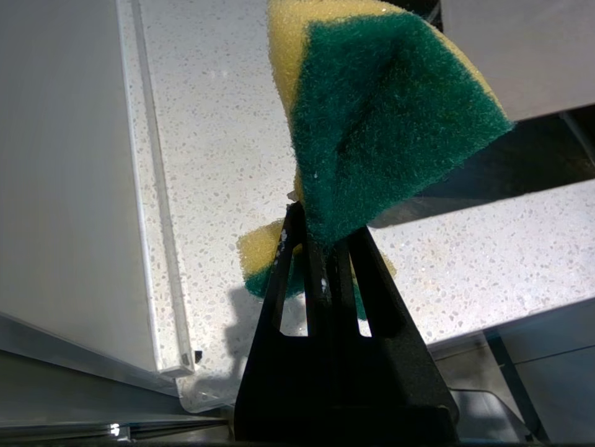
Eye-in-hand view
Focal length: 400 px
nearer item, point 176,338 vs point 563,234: Point 176,338.
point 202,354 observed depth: 29 cm.
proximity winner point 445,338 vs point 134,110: Point 445,338.
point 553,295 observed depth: 32 cm.
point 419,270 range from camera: 32 cm.
